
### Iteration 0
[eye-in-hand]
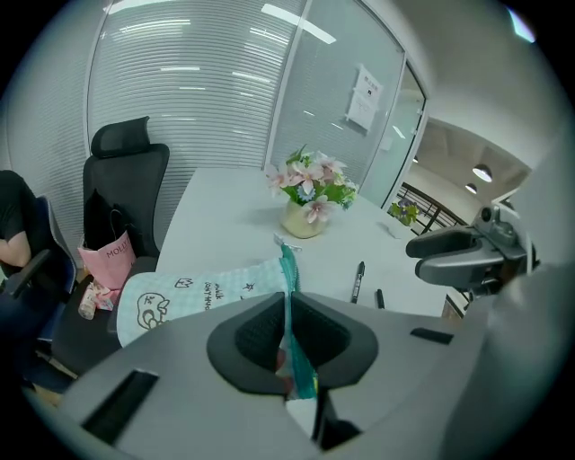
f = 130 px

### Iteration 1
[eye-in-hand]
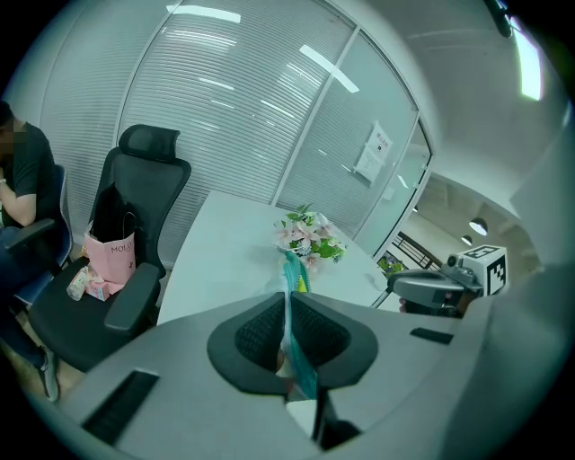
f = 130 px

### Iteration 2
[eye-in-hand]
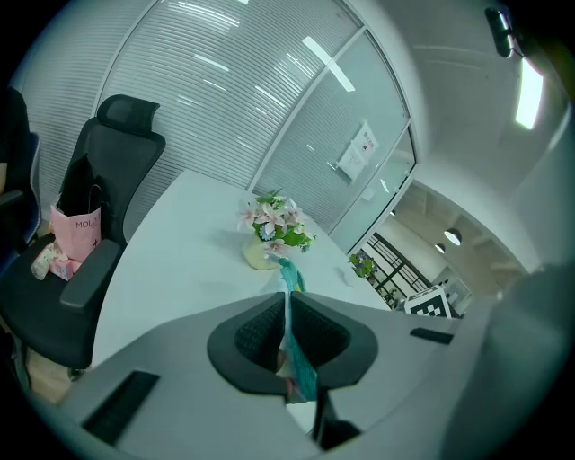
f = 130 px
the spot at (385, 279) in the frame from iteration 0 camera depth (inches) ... 11
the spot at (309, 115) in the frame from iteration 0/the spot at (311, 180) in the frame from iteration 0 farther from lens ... spot at (309, 115) in the frame from iteration 0
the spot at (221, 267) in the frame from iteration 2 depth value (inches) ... 12
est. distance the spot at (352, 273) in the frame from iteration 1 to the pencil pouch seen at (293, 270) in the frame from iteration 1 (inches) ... 20
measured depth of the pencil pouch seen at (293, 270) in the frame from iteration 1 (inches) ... 6
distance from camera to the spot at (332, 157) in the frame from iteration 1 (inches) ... 36
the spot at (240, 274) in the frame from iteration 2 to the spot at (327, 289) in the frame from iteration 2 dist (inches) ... 12
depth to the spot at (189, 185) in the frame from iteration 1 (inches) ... 27
